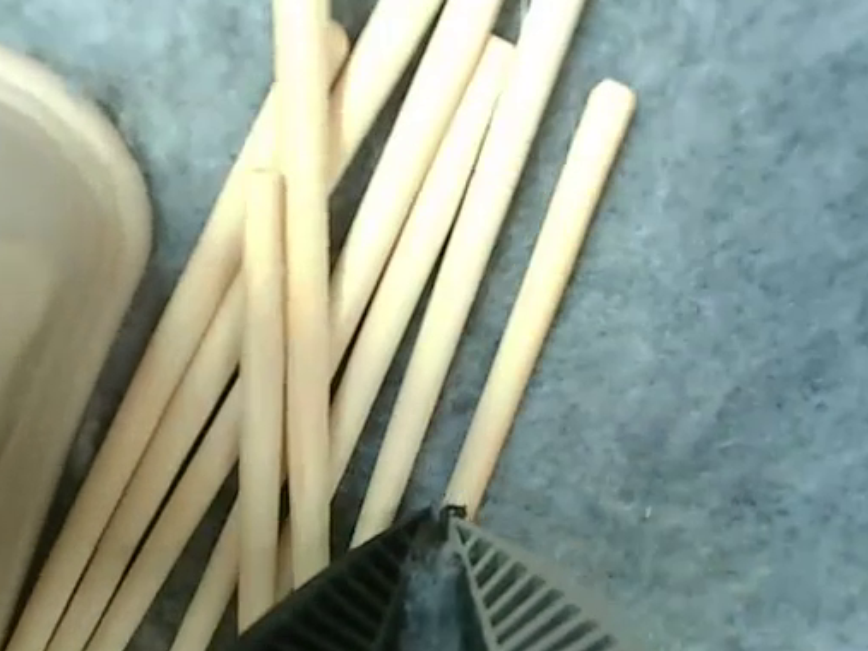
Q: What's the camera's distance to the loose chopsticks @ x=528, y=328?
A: Roughly 11cm from the viewpoint.
